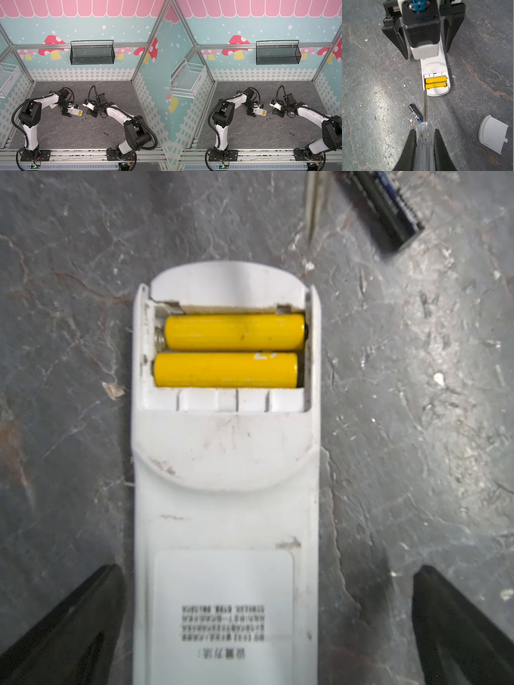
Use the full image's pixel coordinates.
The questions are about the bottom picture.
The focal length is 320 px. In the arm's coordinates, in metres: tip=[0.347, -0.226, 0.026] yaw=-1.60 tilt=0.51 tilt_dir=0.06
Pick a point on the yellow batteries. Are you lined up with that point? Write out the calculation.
Yellow batteries: pixel (232, 332)
Going straight down, the gripper lands at: (262, 588)
Offset right in the image ≈ -0.009 m
Offset up in the image ≈ 0.071 m
Image right, in the arm's axes = (cos(yaw), sin(yaw)) = (cos(-1.60), sin(-1.60)) = (-0.029, -1.000)
Image up, in the arm's axes = (-sin(yaw), cos(yaw)) = (1.000, -0.029)
Move = offset right · image right + offset up · image up = -0.009 · (-0.029, -1.000) + 0.071 · (1.000, -0.029) = (0.071, 0.007) m
Goal = tip + move = (0.347, -0.226) + (0.071, 0.007) = (0.418, -0.219) m
Distance to move = √(0.071² + 0.007²) = 0.071 m
Lined up (within 0.02 m)? 0.071 ≥ 0.02, so no
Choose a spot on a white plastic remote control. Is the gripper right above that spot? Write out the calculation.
White plastic remote control: pixel (225, 504)
Going straight down, the gripper lands at: (262, 588)
Offset right in the image ≈ -0.011 m
Offset up in the image ≈ 0.024 m
Image right, in the arm's axes = (cos(yaw), sin(yaw)) = (cos(-1.60), sin(-1.60)) = (-0.029, -1.000)
Image up, in the arm's axes = (-sin(yaw), cos(yaw)) = (1.000, -0.029)
Move = offset right · image right + offset up · image up = -0.011 · (-0.029, -1.000) + 0.024 · (1.000, -0.029) = (0.024, 0.010) m
Goal = tip + move = (0.347, -0.226) + (0.024, 0.010) = (0.371, -0.216) m
Distance to move = √(0.024² + 0.010²) = 0.026 m
Lined up (within 0.02 m)? 0.026 ≥ 0.02, so no
